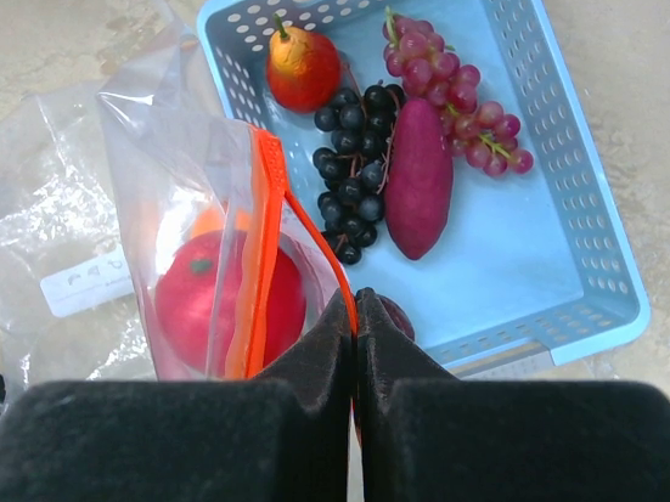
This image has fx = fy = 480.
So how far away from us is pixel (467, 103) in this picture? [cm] The depth is 32.7cm.
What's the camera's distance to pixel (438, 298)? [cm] Roughly 37.6cm.
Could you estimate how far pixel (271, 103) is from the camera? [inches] It's about 15.3in away.
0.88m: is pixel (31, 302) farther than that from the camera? No
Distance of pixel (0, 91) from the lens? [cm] Approximately 43.4cm.
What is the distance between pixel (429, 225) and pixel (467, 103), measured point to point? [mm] My estimate is 89mm.
